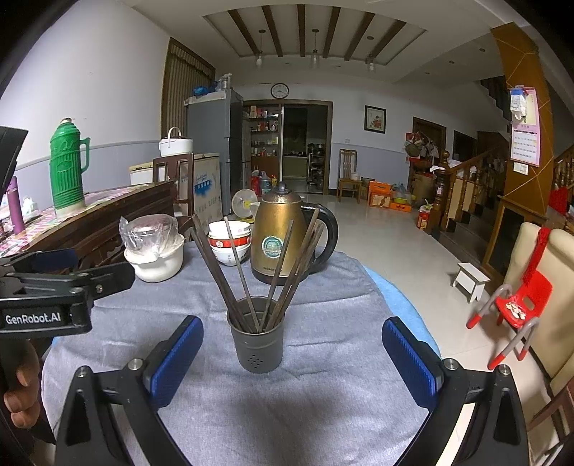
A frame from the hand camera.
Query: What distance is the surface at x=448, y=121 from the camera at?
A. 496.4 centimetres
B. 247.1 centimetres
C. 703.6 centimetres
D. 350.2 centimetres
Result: D.
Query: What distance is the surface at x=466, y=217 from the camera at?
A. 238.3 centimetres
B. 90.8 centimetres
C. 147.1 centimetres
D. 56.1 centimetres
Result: A.
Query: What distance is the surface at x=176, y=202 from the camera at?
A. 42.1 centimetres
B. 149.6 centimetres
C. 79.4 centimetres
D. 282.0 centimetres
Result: B.
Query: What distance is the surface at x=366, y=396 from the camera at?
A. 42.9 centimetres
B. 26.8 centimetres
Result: B.
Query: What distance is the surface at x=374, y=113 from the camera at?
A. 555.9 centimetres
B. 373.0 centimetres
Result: B.
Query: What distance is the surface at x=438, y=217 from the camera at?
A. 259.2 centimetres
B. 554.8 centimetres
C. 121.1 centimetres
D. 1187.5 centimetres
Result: A.
